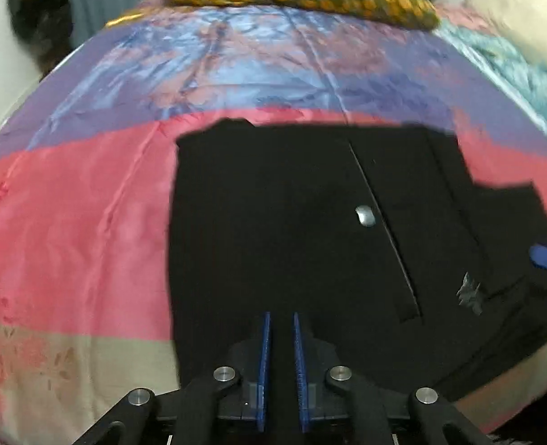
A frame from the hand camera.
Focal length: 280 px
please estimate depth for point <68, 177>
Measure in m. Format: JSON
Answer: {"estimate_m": 0.250}
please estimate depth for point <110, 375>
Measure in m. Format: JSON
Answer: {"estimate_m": 0.140}
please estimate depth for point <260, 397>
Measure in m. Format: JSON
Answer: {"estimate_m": 0.065}
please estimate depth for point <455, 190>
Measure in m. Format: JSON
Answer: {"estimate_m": 0.216}
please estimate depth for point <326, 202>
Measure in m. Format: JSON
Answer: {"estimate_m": 0.189}
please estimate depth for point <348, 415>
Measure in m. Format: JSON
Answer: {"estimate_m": 0.055}
